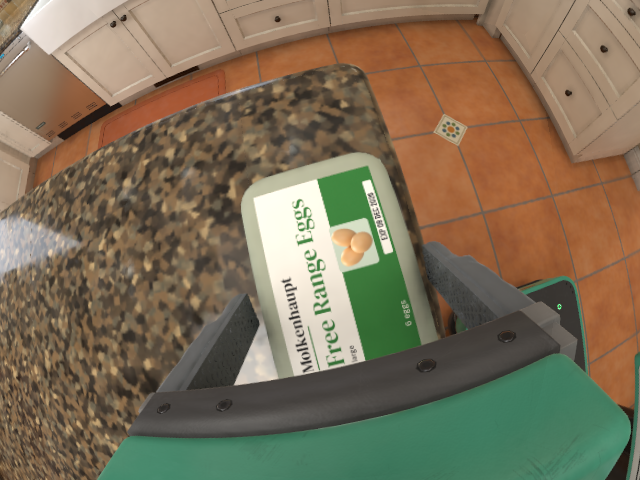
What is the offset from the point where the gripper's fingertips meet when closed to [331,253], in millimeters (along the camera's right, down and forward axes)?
(-4, -22, -15)

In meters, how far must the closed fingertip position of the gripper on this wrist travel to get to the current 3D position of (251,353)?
0.103

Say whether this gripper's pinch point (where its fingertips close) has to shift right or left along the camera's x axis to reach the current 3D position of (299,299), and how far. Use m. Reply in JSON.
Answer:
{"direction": "left", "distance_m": 0.022}

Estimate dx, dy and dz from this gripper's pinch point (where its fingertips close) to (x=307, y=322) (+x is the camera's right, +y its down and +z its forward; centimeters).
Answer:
(-1.8, 1.6, -2.1)

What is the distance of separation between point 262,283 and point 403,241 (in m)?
0.083

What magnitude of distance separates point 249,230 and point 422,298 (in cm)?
10.7

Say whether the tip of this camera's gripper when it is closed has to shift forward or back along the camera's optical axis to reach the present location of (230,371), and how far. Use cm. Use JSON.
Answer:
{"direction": "back", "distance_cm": 5.1}

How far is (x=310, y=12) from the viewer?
1.186 m

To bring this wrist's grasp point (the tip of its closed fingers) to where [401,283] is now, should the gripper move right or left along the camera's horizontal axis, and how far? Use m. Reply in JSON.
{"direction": "right", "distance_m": 0.034}

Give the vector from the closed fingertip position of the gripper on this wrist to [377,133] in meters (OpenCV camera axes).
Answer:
(0.041, -0.124, 0.074)

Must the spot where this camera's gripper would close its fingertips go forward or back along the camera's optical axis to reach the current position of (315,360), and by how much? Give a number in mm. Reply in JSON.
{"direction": "back", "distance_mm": 26}

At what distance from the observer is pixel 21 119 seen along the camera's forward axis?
43.22 inches

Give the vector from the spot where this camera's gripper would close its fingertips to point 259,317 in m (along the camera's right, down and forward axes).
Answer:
(-0.059, 0.033, 0.052)

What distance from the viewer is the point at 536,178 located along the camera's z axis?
1.120m

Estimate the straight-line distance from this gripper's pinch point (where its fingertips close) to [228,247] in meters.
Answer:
0.114

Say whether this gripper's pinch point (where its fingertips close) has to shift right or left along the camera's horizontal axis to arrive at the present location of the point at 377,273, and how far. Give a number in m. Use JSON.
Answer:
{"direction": "right", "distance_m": 0.021}

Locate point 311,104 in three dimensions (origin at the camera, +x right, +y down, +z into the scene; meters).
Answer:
(-0.008, -0.130, 0.271)

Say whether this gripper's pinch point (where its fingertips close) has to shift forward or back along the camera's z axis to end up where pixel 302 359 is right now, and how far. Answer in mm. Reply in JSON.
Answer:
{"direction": "back", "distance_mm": 25}

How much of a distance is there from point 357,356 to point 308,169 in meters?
0.112

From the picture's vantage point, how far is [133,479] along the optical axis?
4.2 cm
